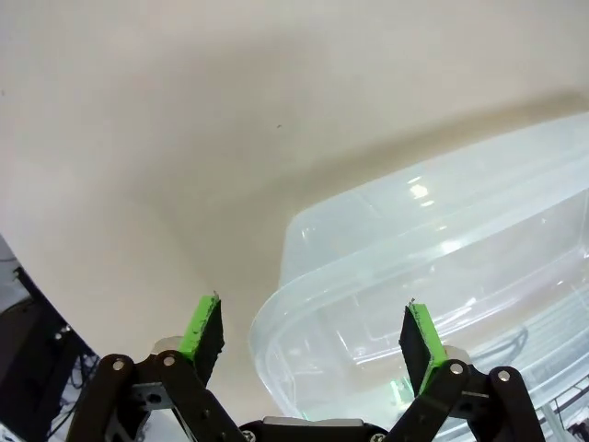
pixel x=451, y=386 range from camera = 8.4 cm.
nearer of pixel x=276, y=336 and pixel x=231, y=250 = Pixel x=231, y=250.
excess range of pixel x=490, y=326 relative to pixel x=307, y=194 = 7.9 cm.
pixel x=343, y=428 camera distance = 7.5 cm.
